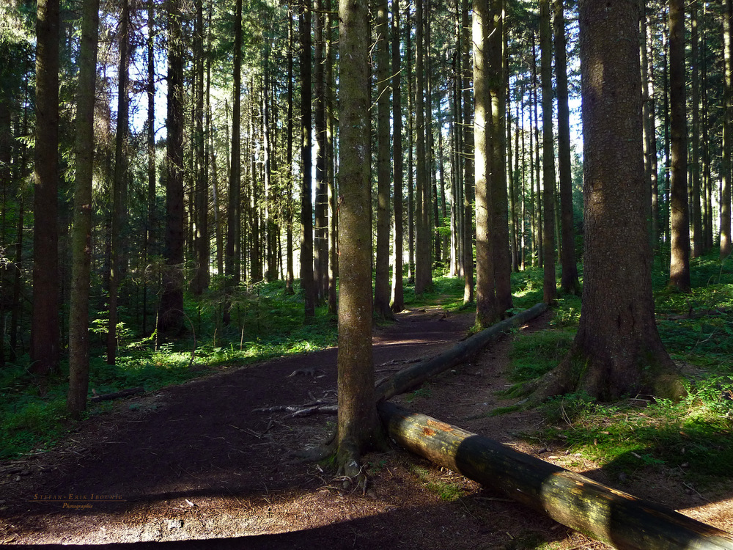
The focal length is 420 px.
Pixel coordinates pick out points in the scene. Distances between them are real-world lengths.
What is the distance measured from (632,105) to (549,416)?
3937mm

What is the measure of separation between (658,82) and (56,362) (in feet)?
114

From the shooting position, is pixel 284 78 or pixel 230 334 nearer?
pixel 230 334

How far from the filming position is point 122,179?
11289 millimetres

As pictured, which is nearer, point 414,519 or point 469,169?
point 414,519

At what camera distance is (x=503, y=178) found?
14.1m

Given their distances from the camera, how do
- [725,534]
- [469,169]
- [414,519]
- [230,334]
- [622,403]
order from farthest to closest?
[469,169] > [230,334] > [622,403] > [414,519] > [725,534]

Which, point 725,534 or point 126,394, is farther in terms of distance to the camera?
point 126,394

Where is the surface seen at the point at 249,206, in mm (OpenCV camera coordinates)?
(-8084, -4739, 28922)

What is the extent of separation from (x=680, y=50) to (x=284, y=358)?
14150mm

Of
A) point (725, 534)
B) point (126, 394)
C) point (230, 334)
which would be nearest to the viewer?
point (725, 534)

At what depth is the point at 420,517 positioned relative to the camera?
146 inches

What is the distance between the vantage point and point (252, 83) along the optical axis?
92.3 feet

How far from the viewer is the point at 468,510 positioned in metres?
3.70

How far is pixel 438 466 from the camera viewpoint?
440cm

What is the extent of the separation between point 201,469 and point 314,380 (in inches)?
155

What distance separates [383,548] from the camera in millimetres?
3352

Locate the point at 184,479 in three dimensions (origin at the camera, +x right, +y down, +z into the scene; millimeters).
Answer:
(-2012, 2255, 4621)

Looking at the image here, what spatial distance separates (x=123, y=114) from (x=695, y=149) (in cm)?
2510

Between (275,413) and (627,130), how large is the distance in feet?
21.1

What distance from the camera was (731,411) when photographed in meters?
3.92

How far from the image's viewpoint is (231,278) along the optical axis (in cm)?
1312

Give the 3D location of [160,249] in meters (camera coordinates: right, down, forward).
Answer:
(-6.86, -0.84, 13.91)
